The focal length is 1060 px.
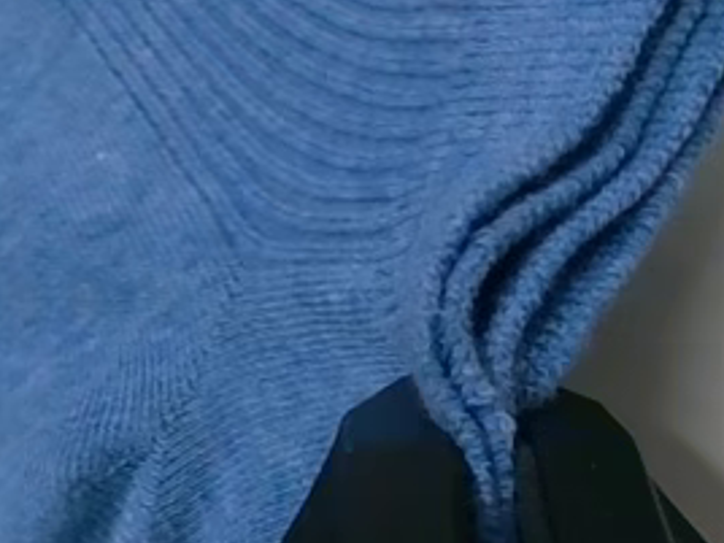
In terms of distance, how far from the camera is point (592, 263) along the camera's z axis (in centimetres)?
8.9

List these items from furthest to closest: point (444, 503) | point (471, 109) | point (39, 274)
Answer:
point (39, 274), point (471, 109), point (444, 503)

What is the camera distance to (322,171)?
119 millimetres

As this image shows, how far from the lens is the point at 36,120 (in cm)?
14.4

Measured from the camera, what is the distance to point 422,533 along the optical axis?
0.068 meters

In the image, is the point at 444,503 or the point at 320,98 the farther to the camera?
the point at 320,98

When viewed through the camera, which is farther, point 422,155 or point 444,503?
point 422,155

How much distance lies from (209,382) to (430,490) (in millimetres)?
50

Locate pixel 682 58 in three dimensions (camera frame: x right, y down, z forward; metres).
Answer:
(0.027, -0.018, 0.090)

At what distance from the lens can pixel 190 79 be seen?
0.134 meters

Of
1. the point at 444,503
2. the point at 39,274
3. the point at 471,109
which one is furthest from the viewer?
the point at 39,274

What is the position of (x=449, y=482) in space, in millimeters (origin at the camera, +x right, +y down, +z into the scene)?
(6, 14, 72)

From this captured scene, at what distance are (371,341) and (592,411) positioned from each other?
1.15 inches

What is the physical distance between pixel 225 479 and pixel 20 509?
0.025 m

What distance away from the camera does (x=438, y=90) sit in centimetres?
11.0

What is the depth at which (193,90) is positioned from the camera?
133mm

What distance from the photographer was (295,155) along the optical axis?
0.122 meters

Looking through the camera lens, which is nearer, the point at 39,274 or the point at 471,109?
the point at 471,109

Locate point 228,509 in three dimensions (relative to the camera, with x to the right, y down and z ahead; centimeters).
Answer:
(-1.4, 2.5, 11.1)

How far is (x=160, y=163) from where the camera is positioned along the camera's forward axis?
13.3 cm

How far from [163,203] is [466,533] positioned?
73mm

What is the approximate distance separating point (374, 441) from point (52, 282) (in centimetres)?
7.1

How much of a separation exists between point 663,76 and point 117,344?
0.069 meters
